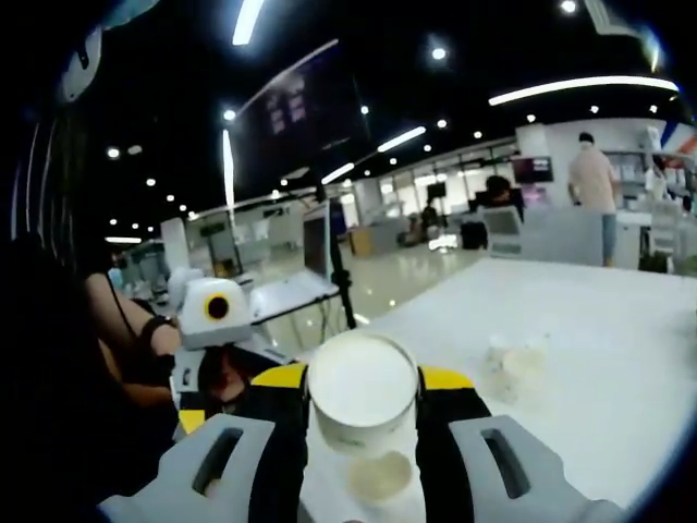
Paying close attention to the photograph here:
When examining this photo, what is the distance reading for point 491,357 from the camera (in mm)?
350

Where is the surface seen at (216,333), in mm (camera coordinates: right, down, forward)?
(-138, 65, 184)

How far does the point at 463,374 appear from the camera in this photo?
15.83 inches

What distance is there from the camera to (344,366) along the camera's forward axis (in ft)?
0.340

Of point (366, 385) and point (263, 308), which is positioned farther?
point (263, 308)

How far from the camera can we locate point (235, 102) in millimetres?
2145

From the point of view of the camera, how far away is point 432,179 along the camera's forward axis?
5.310 m

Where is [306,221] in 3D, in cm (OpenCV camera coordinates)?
(-20.1, -16.4, 84.0)

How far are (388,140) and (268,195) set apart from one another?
346.8 centimetres

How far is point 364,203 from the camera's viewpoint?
18.688 feet

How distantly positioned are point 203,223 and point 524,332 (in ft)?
21.887

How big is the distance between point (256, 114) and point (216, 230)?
19.074 feet

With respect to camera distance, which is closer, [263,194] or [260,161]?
[260,161]

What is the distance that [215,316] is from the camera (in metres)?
0.184

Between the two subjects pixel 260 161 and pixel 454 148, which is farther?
pixel 454 148

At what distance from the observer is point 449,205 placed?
5260 millimetres

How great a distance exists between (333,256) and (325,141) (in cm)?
39.6
